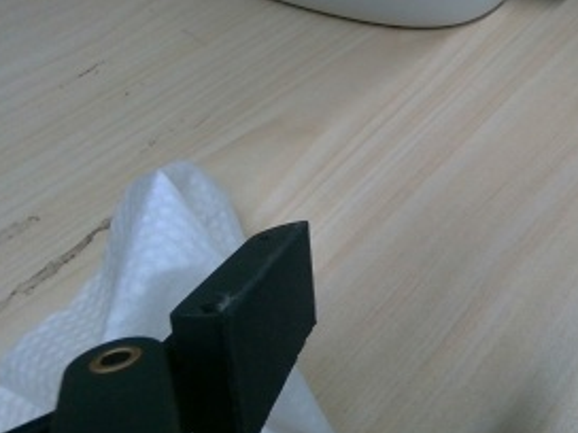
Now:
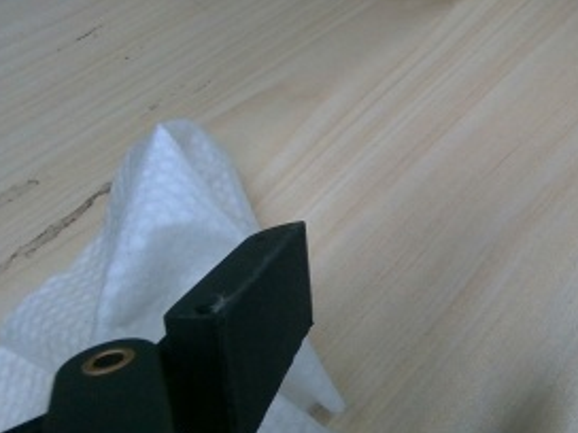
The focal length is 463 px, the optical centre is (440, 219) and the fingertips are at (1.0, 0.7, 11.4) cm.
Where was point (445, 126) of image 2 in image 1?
[438, 159]
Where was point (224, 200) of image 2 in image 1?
[221, 239]
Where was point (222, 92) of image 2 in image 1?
[220, 127]
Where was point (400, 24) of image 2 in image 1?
[394, 58]
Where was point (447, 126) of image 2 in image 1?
[440, 159]
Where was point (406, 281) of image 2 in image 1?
[401, 315]
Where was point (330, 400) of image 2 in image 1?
out of view
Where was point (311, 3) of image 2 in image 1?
[308, 38]
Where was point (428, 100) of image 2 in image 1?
[421, 134]
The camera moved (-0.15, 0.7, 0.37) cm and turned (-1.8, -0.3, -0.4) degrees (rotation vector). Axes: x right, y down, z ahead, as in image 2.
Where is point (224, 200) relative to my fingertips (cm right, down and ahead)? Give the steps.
Match in image 1: (221, 239)
Lens distortion: small
Without the rotation = (221, 239) rotated by (1.8, 0.3, 0.4) degrees = (224, 223)
Shift in y = 223 - 200 = 23 px
Pixels from centre = 223 - 219 = 4 px
Depth = (focal length * move down - pixels from centre * move ahead) / shift = (463 * 0.7 - 4 * 0.37) / 23 = (324.1 - 1.48) / 23 = 322.62 / 23 = 14.0 cm
Right of the camera = (x - centre x) * depth / focal length = (224 - 440) * 14.0 / 463 = -6.5 cm
Down from the camera = (y - centre y) * depth / focal length = (200 - 219) * 14.0 / 463 = -0.6 cm
Offset = (right, down, depth) - fingertips = (-6.5, -0.6, 14.0) - (1.0, 0.7, 11.4) = (-7.5, -1.3, 2.6) cm
If I closed now, would that point be between the fingertips? no
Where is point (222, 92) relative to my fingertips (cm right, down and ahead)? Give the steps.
Match in image 1: (220, 127)
Lens distortion: small, but the shift is too small to rely on once the turn is undone
Depth ~ 18.6 cm
Right of the camera = (x - centre x) * depth / focal length = (222 - 440) * 18.6 / 463 = -8.8 cm
Down from the camera = (y - centre y) * depth / focal length = (92 - 219) * 18.6 / 463 = -5.1 cm
Offset = (right, down, depth) - fingertips = (-8.8, -5.1, 18.6) - (1.0, 0.7, 11.4) = (-9.8, -5.8, 7.2) cm
If I closed now, would that point be between the fingertips? no
